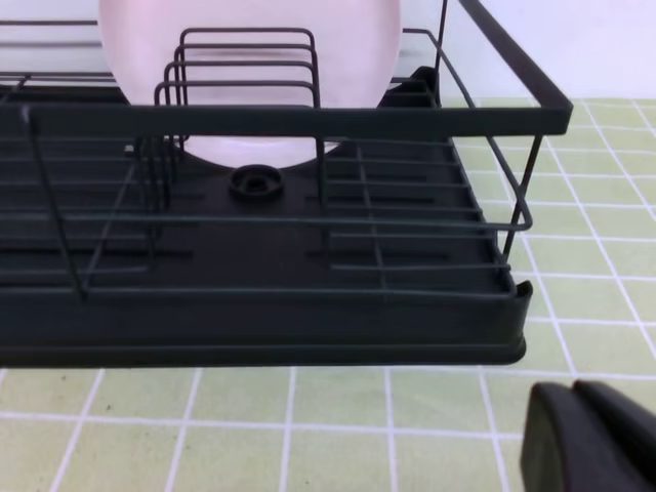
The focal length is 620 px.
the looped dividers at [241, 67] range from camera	0.472 m
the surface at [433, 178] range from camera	0.443 m
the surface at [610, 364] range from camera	0.339 m
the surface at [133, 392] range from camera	0.312 m
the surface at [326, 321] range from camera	0.316 m
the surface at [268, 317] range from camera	0.314 m
